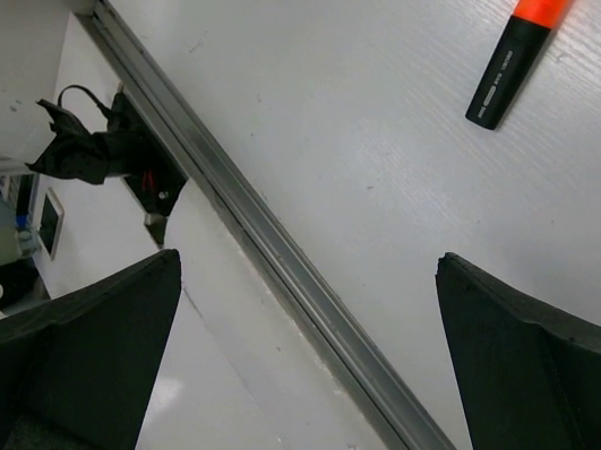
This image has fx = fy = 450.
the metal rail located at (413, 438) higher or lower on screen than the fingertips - Lower.
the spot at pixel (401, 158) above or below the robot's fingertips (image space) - Above.
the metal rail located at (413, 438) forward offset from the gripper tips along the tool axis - 16 millimetres.
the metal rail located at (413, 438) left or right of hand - Right.
